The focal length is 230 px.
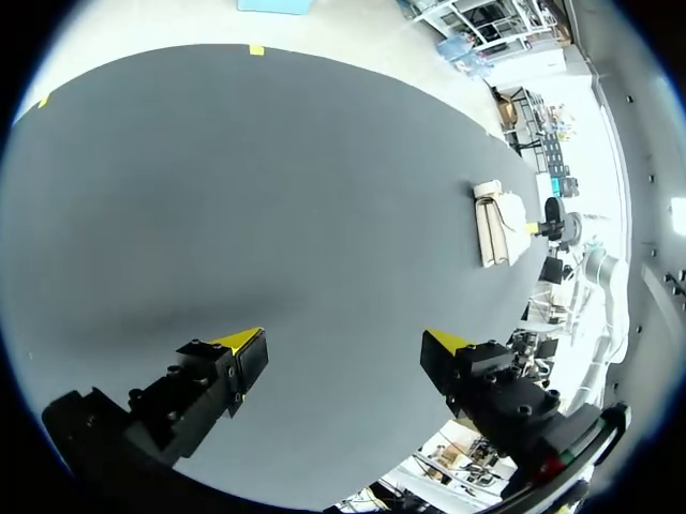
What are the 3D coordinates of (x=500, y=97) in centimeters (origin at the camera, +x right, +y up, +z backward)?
(335.2, 335.2, -305.7)

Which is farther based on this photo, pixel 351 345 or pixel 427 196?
pixel 427 196

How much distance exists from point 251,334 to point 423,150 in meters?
0.315

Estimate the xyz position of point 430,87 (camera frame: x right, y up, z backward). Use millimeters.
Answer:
(866, 1660, -1666)

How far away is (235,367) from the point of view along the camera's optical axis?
74 mm

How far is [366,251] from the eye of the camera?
235 millimetres

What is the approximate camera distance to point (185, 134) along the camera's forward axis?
13.3 cm

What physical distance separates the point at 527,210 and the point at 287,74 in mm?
1038

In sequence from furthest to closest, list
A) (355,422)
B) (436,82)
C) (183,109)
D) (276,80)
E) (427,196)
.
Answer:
(436,82) → (427,196) → (355,422) → (276,80) → (183,109)

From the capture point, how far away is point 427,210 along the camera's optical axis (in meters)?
0.291

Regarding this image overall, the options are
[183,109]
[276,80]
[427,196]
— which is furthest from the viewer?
[427,196]

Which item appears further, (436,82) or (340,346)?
(436,82)

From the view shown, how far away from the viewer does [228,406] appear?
6.3cm

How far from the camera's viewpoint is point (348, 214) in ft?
0.728

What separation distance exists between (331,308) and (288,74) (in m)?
0.248

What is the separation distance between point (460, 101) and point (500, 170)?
2450mm

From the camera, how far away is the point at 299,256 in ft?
0.640

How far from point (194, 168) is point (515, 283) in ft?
2.725

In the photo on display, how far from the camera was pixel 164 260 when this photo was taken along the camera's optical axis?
133 mm

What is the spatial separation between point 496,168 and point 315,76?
1.760ft

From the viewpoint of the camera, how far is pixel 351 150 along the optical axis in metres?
0.221

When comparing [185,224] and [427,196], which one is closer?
[185,224]

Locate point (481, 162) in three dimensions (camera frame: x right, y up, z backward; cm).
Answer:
(31.9, 21.3, -41.8)
